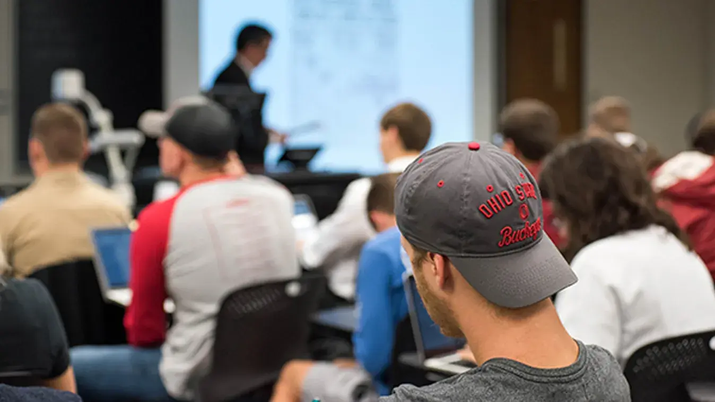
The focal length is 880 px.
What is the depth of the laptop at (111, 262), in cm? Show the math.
Endpoints: (112, 228), (112, 289)
Actual size ≈ 20.2 cm
Size in the image = 289 - 228 = 61 px
Depth = focal length * actual size / size in the image = 880 * 20.2 / 61 = 291.4 cm
